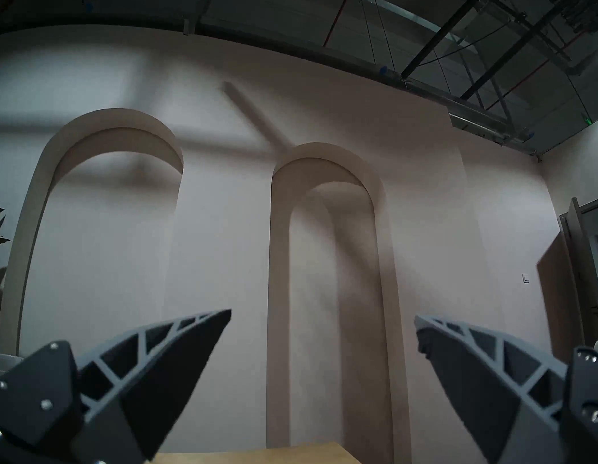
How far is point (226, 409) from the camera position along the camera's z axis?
120.3 centimetres

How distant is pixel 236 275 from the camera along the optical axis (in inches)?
55.90

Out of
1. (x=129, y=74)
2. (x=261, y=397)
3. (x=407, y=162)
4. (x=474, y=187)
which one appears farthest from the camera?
(x=474, y=187)

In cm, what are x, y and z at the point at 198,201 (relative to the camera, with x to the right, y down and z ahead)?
(-53.9, -16.5, 149.7)

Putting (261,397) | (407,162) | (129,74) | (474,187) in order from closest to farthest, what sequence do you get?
1. (261,397)
2. (129,74)
3. (407,162)
4. (474,187)

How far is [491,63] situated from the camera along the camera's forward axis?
2870 mm

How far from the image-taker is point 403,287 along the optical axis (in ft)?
5.469

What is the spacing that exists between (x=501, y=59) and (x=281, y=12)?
2551mm

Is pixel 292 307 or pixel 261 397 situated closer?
pixel 261 397

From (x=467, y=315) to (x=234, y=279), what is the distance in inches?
60.51

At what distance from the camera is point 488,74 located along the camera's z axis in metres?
2.422

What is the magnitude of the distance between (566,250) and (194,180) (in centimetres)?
402.4

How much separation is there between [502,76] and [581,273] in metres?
2.523

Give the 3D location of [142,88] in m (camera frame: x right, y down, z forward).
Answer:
(-0.974, -0.884, 1.623)

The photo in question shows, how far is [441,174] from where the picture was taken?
214.5 cm

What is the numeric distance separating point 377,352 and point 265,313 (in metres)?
0.802

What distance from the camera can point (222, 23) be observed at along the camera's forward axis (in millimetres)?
1916

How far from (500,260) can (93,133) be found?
334.5 cm

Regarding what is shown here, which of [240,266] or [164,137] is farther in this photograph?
[164,137]

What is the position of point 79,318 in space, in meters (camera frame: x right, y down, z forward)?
(-1.117, 0.432, 1.291)

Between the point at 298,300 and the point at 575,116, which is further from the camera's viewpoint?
the point at 575,116

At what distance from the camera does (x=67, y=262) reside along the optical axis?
1.366 metres

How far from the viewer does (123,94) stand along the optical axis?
1574 millimetres
